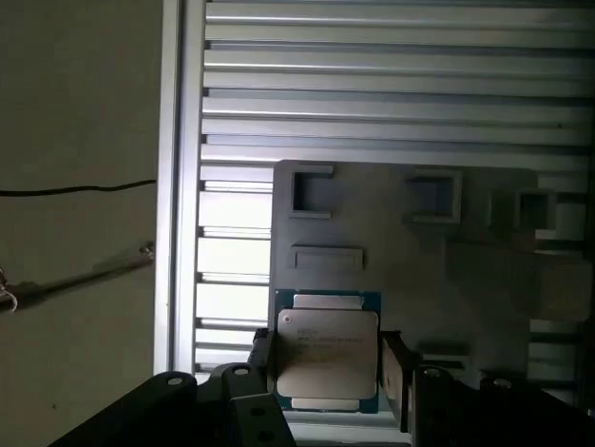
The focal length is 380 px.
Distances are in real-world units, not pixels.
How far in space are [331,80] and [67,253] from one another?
118.5cm

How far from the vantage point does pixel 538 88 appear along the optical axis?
0.310 metres

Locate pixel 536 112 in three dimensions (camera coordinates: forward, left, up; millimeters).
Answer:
(310, -198, 92)

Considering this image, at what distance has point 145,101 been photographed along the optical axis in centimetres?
116.8

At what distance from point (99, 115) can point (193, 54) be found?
1.026m

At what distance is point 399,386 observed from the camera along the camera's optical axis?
0.123m

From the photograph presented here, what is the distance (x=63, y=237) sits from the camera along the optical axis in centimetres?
119.2

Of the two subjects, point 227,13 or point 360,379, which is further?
point 227,13

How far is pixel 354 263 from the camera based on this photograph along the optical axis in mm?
300

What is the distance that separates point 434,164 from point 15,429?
62.29 inches

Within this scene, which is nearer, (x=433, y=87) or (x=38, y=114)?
(x=433, y=87)

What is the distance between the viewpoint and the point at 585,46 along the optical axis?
30.7 centimetres

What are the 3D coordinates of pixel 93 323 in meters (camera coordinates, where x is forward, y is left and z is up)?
(1.200, 0.659, -0.324)

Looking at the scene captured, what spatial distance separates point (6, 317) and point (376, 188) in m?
1.400

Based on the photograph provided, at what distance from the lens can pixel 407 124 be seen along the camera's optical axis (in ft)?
1.034

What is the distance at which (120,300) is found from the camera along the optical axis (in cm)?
119.2

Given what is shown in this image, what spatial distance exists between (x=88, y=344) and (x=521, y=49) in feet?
4.441

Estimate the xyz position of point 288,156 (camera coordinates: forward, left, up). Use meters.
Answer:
(0.320, 0.008, 0.057)

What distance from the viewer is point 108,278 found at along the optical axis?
2.032 ft

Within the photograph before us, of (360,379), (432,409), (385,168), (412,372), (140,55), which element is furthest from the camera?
(140,55)

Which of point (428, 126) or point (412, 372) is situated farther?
point (428, 126)

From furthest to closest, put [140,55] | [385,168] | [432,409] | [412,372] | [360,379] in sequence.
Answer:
1. [140,55]
2. [385,168]
3. [360,379]
4. [412,372]
5. [432,409]

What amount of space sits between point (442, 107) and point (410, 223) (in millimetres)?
101
